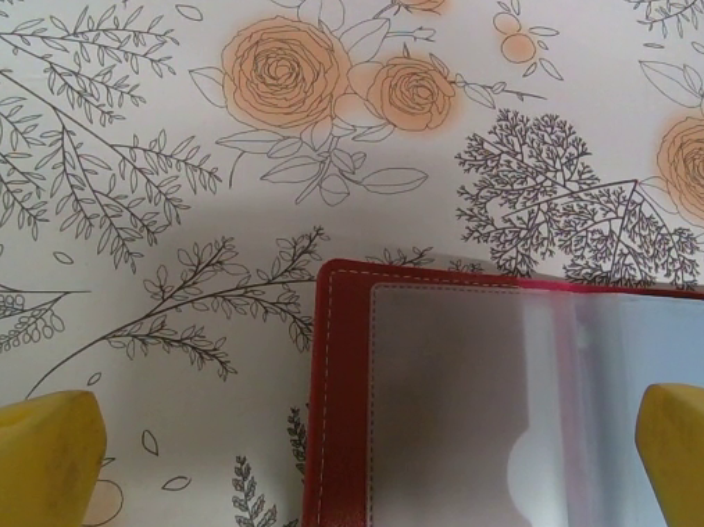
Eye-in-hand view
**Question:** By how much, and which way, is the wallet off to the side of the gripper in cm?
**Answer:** 2.8 cm to the right, approximately.

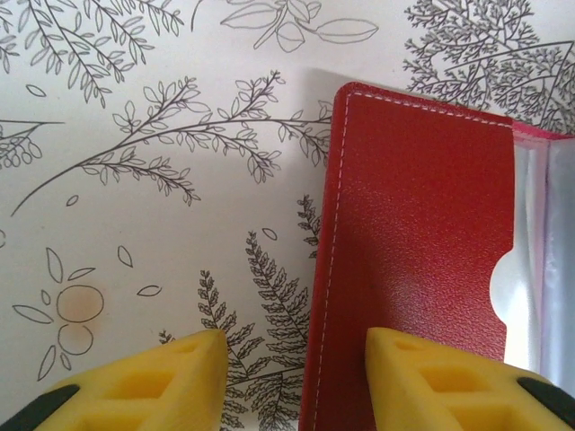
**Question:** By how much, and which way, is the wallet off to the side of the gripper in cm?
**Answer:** 3.6 cm to the right, approximately.

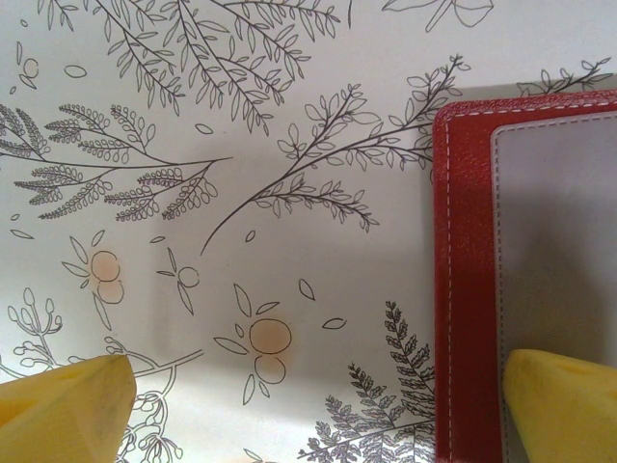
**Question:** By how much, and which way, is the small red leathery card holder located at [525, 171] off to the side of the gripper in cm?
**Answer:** 4.8 cm to the right, approximately.

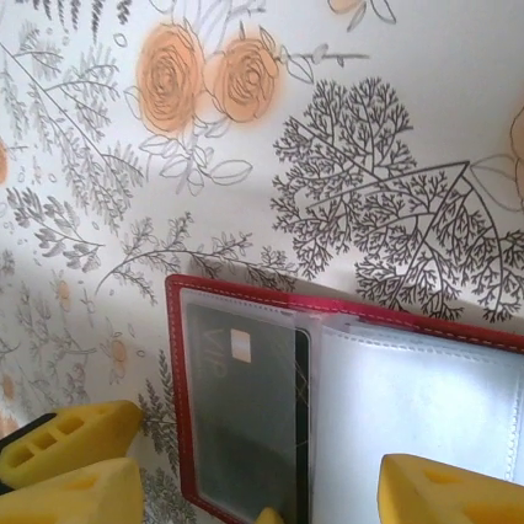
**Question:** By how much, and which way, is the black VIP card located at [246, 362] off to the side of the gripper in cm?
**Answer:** 0.3 cm to the left, approximately.

